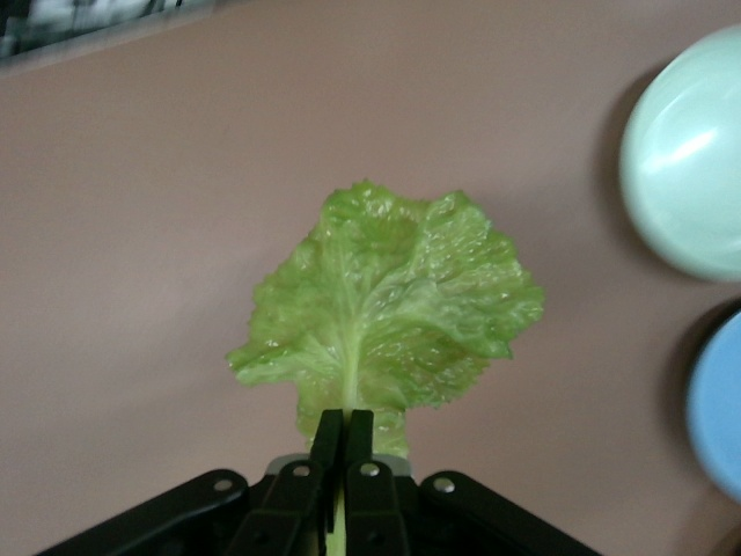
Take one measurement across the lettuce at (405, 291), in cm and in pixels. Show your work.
Actual size ≈ 12.0 cm
Edges: (297, 417), (479, 207)
Apparent size = √((479 - 297)² + (417 - 207)²) = 278 px
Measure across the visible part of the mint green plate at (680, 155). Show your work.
Actual size ≈ 17.4 cm
Edges: (680, 55), (680, 268)
Apparent size = 268 - 55 = 213 px
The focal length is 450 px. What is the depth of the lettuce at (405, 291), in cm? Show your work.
Distance = focal length · actual size / apparent size = 450 · 12.0 / 278 = 19.4 cm
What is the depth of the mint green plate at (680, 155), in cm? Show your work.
Distance = focal length · actual size / apparent size = 450 · 17.4 / 213 = 36.8 cm
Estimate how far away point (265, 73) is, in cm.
38.1
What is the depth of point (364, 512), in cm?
9.3
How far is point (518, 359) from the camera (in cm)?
40.0
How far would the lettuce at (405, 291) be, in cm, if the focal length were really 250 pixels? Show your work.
Distance = focal length · actual size / apparent size = 250 · 12.0 / 278 = 10.8 cm
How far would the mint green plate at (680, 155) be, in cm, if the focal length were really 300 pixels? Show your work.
Distance = focal length · actual size / apparent size = 300 · 17.4 / 213 = 24.5 cm
